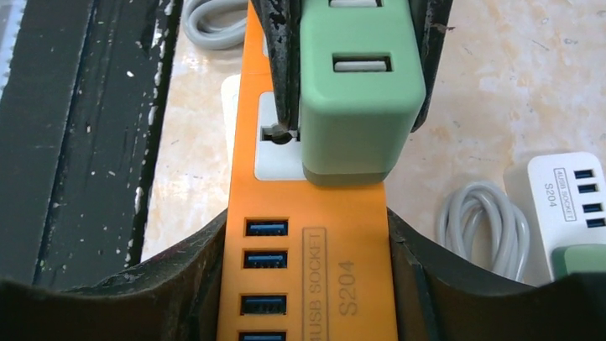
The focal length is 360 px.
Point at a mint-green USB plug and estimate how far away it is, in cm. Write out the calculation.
Position in the image: (363, 90)
Edge pixels: (300, 77), (422, 77)
Apparent size = 422 - 300 = 122 px
Physical size ≈ 2.4 cm
Distance from the camera = focal length × physical size / apparent size = 360 × 2.4 / 122 = 7.1 cm
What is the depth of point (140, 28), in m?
0.288
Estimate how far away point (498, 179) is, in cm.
26.0
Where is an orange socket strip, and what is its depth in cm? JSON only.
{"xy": [336, 327], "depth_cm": 9.6}
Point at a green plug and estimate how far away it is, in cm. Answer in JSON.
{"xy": [587, 257], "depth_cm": 19.0}
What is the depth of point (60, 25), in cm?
28.5
